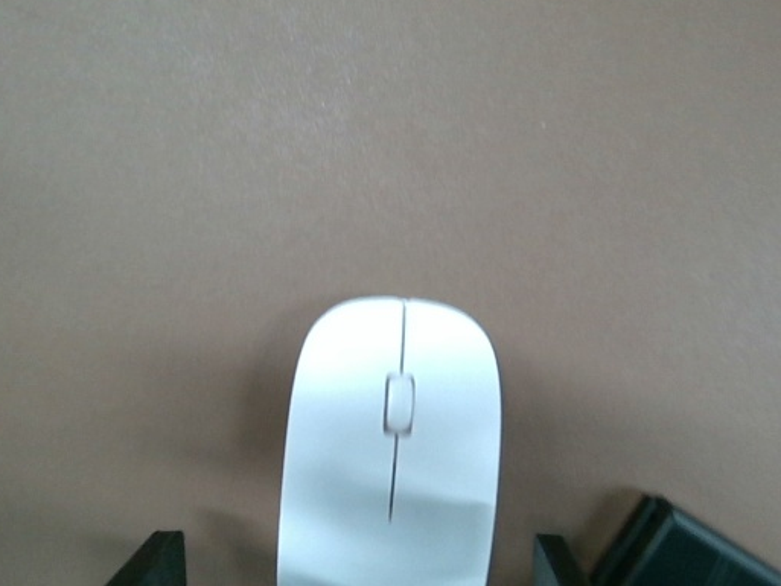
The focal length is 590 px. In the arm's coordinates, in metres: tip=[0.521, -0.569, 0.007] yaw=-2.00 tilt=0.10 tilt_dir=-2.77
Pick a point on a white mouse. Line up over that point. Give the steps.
White mouse: pixel (392, 487)
Spot straight below the gripper: (360, 547)
Offset right in the image ≈ 0.009 m
Offset up in the image ≈ 0.022 m
Image right, in the arm's axes = (cos(yaw), sin(yaw)) = (cos(-2.00), sin(-2.00)) = (-0.416, -0.909)
Image up, in the arm's axes = (-sin(yaw), cos(yaw)) = (0.909, -0.416)
Move = offset right × image right + offset up × image up = 0.009 × (-0.416, -0.909) + 0.022 × (0.909, -0.416) = (0.016, -0.017) m
Goal = tip + move = (0.521, -0.569) + (0.016, -0.017) = (0.537, -0.586) m
Length of the move = √(0.016² + (-0.017)²) = 0.023 m
Lined up before moving (within 0.02 m)? 0.023 ≥ 0.02, so no
